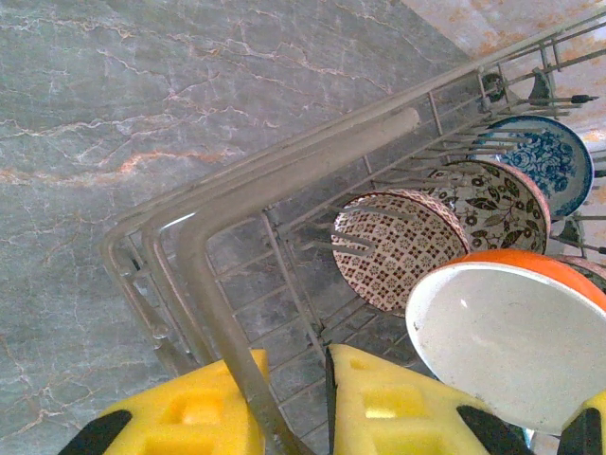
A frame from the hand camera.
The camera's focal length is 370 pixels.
Along the horizontal axis of the image, is the orange bowl at (542, 264) left or right of the brown patterned bowl at (415, 244)? -> Right.
I need the brown patterned bowl at (415, 244) at the rack at (223, 269). Do I move it left or right in the picture? -> Left.
Answer farther or closer: relative to the camera, which way must the orange bowl at (542, 264) move to reach the rack at (223, 269)? -> Farther.
